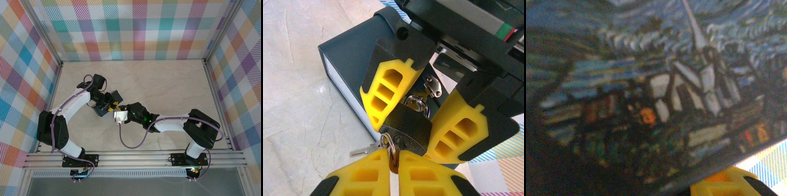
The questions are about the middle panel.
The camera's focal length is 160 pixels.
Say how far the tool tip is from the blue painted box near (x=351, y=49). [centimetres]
Approx. 10 cm.
